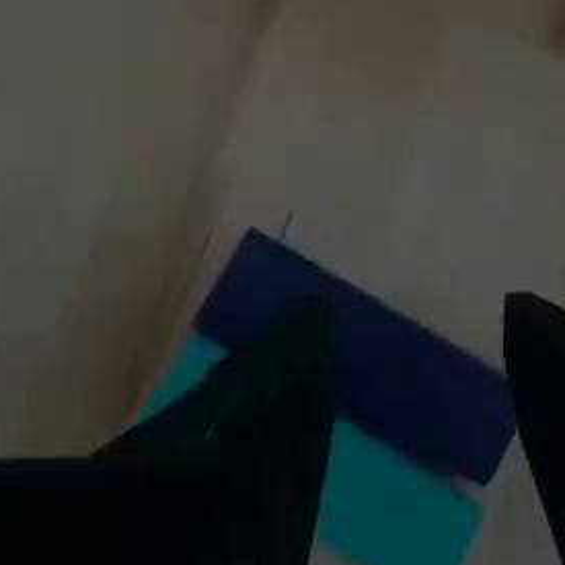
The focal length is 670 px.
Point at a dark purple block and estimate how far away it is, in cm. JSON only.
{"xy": [418, 393], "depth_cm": 14.8}
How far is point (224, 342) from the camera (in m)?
0.143
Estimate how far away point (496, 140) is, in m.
0.174
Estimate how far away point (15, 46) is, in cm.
15.7
